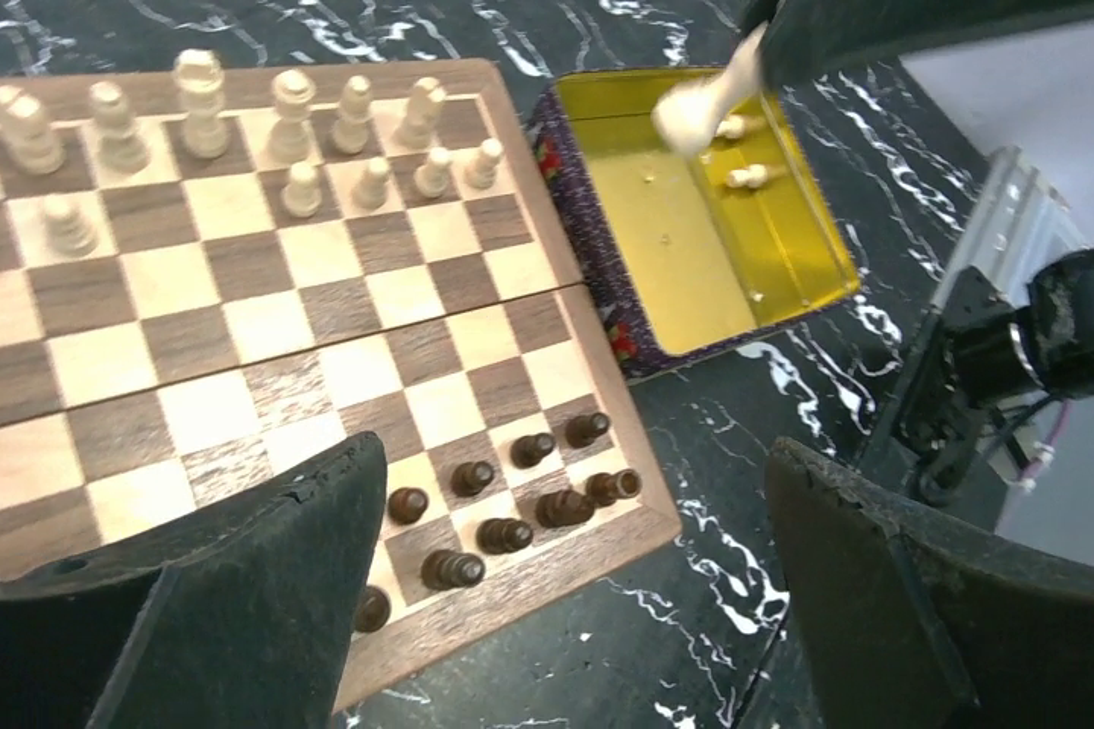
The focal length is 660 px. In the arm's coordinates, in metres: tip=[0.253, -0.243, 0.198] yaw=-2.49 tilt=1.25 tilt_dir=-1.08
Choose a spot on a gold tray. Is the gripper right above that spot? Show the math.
Gold tray: pixel (736, 257)
Spot straight below the gripper: (425, 517)
Gap right in the image ≈ 0.203 m
Gap up in the image ≈ 0.185 m
Image right, in the arm's axes = (cos(yaw), sin(yaw)) = (cos(-2.49), sin(-2.49)) = (-0.795, -0.606)
Image up, in the arm's axes = (-sin(yaw), cos(yaw)) = (0.606, -0.795)
Move = gap right * image right + gap up * image up = 0.203 * (-0.795, -0.606) + 0.185 * (0.606, -0.795) = (-0.049, -0.270) m
Target = tip + move = (0.253, -0.243) + (-0.049, -0.270) = (0.204, -0.513) m
Length of the move = sqrt((-0.049)^2 + (-0.270)^2) = 0.274 m
Lined up (within 0.02 m)? 0.274 >= 0.02, so no
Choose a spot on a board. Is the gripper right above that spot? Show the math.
Board: pixel (172, 360)
Spot straight below the gripper: (425, 517)
Gap right in the image ≈ -0.103 m
Gap up in the image ≈ 0.057 m
Image right, in the arm's axes = (cos(yaw), sin(yaw)) = (cos(-2.49), sin(-2.49)) = (-0.795, -0.606)
Image up, in the arm's axes = (-sin(yaw), cos(yaw)) = (0.606, -0.795)
Move = gap right * image right + gap up * image up = -0.103 * (-0.795, -0.606) + 0.057 * (0.606, -0.795) = (0.116, 0.017) m
Target = tip + move = (0.253, -0.243) + (0.116, 0.017) = (0.369, -0.226) m
Length of the move = sqrt(0.116^2 + 0.017^2) = 0.117 m
Lined up (within 0.02 m)? 0.117 >= 0.02, so no
